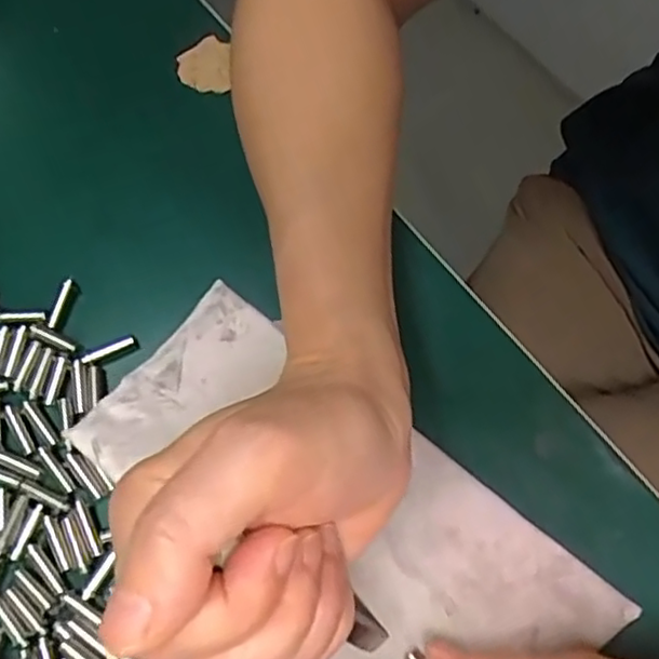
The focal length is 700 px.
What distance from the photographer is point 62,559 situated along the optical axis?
9.90 inches

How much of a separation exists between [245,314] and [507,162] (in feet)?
1.182

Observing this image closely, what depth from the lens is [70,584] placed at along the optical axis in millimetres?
249

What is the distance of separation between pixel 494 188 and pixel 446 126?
0.082 metres

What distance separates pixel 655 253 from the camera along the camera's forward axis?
15.69 inches

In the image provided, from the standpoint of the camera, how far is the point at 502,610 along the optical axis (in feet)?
0.794

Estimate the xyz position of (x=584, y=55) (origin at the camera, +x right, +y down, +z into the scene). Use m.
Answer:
(0.147, -0.158, 0.406)

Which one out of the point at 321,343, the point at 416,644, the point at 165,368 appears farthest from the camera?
the point at 165,368

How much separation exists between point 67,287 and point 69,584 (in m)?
0.111

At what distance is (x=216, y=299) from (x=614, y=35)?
28.5cm

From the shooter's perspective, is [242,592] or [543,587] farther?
[543,587]

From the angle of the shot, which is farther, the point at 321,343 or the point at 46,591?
the point at 46,591

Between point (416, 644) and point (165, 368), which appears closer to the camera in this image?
point (416, 644)

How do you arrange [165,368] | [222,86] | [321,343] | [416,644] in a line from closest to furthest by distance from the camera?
[321,343] < [416,644] < [165,368] < [222,86]

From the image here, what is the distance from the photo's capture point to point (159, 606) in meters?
0.144

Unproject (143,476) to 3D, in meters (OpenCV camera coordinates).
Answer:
(-0.046, 0.036, 0.173)

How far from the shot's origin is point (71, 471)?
0.853 ft

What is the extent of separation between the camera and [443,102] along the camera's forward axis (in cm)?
49.7

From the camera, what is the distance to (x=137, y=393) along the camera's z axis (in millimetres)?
264

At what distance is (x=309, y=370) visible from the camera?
0.197m

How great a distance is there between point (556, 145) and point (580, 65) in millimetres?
104

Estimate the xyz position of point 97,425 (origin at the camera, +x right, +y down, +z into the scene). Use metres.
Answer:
(-0.085, 0.035, 0.257)
